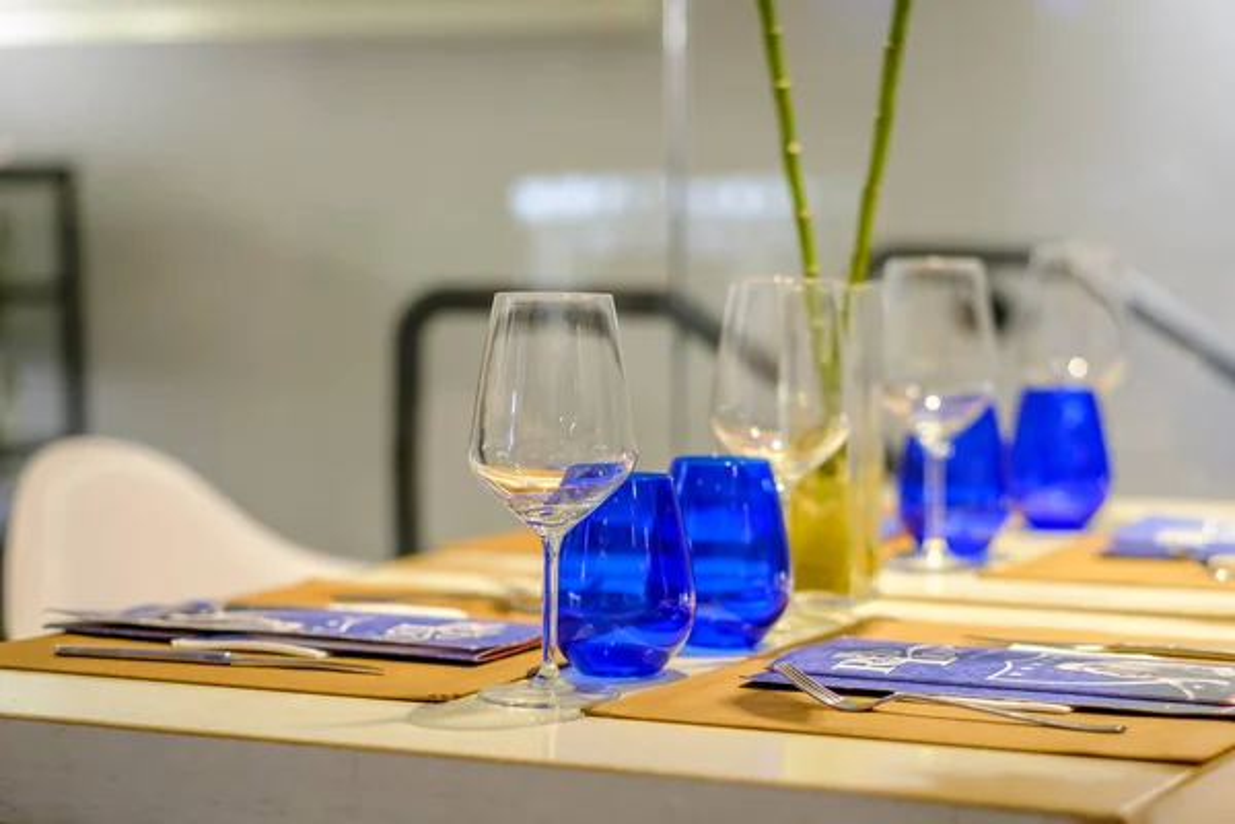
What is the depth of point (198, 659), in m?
1.910
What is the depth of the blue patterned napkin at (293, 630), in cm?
198.0
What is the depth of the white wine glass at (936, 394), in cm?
241.4
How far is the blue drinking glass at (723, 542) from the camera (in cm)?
195.9
